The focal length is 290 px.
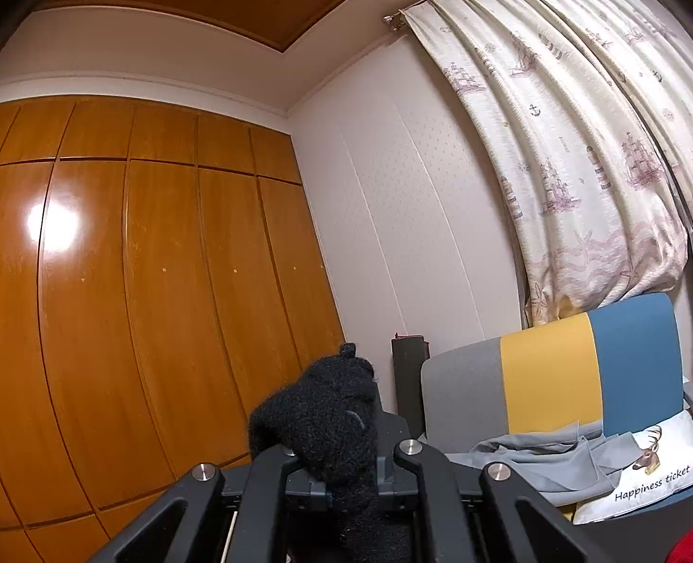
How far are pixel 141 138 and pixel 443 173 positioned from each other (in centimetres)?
145.6

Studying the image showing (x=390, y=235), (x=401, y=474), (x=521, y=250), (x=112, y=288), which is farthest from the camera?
(x=390, y=235)

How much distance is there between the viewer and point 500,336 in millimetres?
1163

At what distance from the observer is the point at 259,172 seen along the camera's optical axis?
153.2cm

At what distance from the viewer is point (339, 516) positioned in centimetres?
5.6

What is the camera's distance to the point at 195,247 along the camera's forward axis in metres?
1.109

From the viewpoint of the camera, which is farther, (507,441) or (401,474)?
(507,441)

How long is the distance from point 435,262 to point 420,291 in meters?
0.161

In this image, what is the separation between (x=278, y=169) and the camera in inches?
65.13

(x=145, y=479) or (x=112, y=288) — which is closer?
(x=145, y=479)

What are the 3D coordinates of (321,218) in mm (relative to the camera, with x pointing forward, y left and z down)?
(1726, 151, -380)

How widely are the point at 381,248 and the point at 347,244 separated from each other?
8.56 inches

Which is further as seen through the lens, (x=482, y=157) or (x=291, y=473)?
(x=482, y=157)

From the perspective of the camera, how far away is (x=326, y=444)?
0.064 meters

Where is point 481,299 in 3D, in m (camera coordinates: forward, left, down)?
(1.217, -0.608, 0.070)

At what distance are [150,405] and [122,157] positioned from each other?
1026 millimetres

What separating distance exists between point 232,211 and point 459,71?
130.3cm

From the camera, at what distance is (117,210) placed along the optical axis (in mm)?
857

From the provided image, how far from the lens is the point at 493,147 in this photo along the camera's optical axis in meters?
1.031

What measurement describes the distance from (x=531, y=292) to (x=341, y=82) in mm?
1674

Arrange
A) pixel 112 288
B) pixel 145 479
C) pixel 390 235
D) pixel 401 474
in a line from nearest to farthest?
1. pixel 401 474
2. pixel 145 479
3. pixel 112 288
4. pixel 390 235

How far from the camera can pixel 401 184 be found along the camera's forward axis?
4.673 feet

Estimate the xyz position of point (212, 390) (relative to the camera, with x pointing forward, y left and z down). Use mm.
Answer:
(976, 516, 407)
